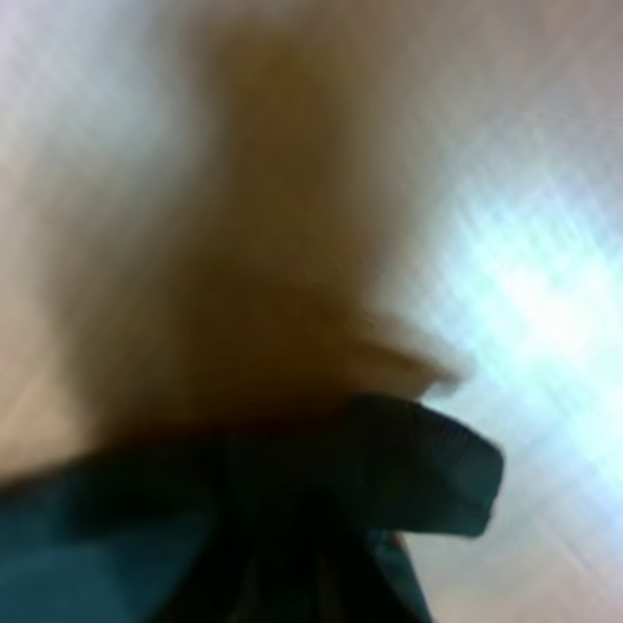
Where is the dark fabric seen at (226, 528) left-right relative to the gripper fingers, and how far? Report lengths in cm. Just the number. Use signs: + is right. -0.8
